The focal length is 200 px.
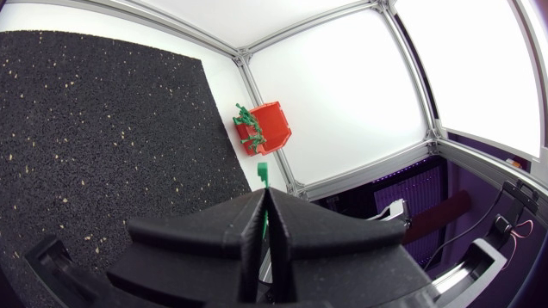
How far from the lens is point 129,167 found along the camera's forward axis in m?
0.226

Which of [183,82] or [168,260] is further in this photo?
[183,82]

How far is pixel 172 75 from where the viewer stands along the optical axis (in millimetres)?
371

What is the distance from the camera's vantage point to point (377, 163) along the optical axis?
0.787m

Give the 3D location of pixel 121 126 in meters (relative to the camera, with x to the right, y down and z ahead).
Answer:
(-0.229, -0.038, 0.225)

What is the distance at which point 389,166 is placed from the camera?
776 mm

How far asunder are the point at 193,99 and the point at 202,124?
66 mm

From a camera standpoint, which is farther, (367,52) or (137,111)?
(367,52)

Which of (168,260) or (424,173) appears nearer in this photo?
(168,260)

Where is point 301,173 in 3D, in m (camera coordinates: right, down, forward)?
(0.129, 0.093, 0.922)

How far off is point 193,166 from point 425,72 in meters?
0.926

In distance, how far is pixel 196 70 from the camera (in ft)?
1.546

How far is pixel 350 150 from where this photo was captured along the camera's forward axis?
2.753ft

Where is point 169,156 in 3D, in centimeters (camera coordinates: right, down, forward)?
(-18.4, 0.6, 31.0)

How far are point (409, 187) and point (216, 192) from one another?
9.138 feet

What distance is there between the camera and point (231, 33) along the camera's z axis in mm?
631

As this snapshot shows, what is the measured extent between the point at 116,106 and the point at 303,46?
2.564 ft

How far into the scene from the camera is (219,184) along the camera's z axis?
425 millimetres

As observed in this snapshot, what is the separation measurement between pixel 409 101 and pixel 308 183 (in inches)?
24.59

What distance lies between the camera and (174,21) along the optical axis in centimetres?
37.8

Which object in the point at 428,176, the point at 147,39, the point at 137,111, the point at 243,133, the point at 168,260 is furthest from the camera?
the point at 428,176

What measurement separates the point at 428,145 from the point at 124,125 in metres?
1.057

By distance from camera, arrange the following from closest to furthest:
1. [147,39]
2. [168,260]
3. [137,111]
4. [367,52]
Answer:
[168,260] → [137,111] → [147,39] → [367,52]
